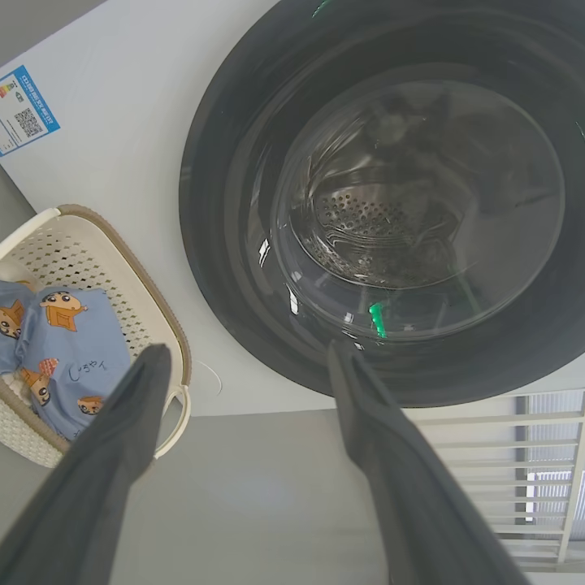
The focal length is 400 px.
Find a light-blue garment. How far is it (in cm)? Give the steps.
Location: (67, 354)
Opposite edges: (17, 371), (104, 290)
Size in pixels = √((104 − 17)² + (371 − 290)²) = 119 px
Physical size ≈ 13.1 cm
Distance from the camera = focal length × physical size / size in pixels = 400 × 13.1 / 119 = 44.0 cm
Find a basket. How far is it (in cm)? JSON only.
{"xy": [67, 250], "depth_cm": 49.6}
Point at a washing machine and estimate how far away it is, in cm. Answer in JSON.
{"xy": [449, 181], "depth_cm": 43.8}
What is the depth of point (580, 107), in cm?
32.1
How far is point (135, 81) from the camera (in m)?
0.393
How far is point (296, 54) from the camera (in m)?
0.326
